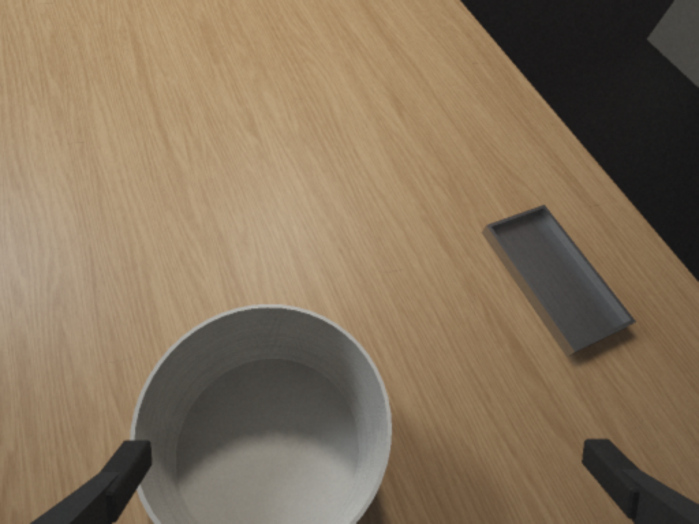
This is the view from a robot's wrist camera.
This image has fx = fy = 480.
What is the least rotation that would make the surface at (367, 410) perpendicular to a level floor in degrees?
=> 5
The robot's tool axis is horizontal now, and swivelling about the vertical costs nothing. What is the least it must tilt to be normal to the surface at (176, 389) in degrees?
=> 5
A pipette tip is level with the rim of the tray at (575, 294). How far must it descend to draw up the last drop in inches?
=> 0.3
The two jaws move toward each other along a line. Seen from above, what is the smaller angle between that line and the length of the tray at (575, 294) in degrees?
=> 66
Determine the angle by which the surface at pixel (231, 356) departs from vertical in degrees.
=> 7
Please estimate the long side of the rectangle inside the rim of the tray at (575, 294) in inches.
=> 4.3
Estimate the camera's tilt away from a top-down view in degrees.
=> 31
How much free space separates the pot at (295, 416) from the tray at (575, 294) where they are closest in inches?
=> 6.1
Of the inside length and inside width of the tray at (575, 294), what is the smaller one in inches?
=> 2.1
